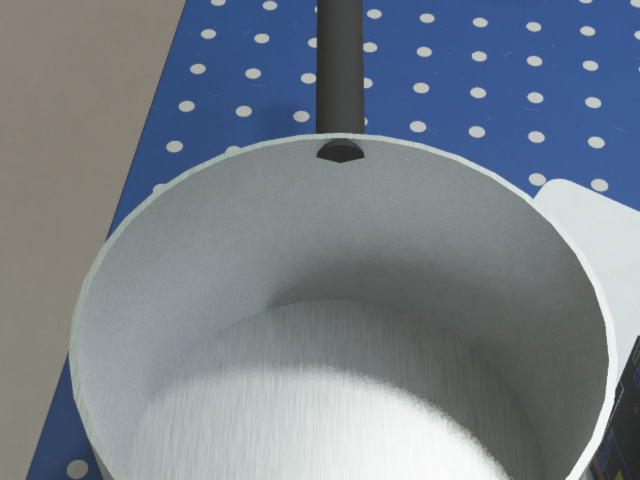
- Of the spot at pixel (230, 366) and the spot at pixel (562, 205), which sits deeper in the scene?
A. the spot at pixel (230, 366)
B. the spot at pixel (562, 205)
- B. the spot at pixel (562, 205)
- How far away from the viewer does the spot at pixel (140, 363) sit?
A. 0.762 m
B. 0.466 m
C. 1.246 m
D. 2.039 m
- B. 0.466 m
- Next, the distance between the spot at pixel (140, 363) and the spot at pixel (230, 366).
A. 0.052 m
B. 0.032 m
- A. 0.052 m
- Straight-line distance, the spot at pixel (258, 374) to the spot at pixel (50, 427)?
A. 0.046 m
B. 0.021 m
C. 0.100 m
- C. 0.100 m
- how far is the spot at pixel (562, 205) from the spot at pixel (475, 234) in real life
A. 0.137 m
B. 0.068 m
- A. 0.137 m
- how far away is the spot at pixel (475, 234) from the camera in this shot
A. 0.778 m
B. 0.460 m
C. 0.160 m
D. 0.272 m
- B. 0.460 m
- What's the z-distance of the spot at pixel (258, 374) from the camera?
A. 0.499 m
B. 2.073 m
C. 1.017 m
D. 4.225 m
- A. 0.499 m
